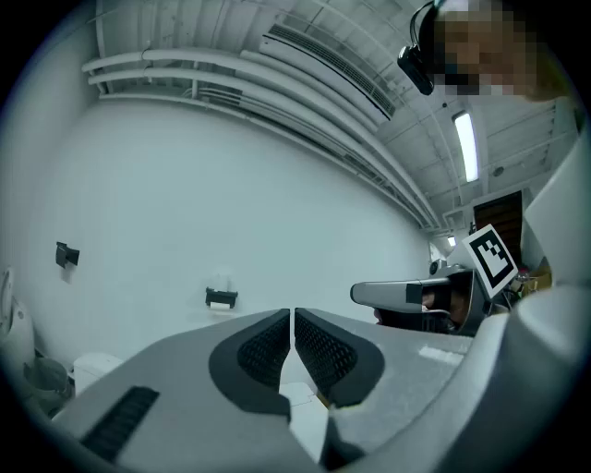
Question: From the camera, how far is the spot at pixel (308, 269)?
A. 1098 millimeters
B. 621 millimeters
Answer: A. 1098 millimeters

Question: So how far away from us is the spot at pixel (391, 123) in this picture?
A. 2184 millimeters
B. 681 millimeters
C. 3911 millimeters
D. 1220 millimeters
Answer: D. 1220 millimeters

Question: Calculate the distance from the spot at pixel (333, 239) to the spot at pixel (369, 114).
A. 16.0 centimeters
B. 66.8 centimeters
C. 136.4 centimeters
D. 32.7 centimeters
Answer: C. 136.4 centimeters

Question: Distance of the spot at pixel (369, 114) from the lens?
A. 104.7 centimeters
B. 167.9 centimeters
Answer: A. 104.7 centimeters

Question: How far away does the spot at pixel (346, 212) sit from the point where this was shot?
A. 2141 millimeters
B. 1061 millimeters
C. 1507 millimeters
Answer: C. 1507 millimeters

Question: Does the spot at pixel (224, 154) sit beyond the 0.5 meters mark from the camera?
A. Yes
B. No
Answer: A. Yes

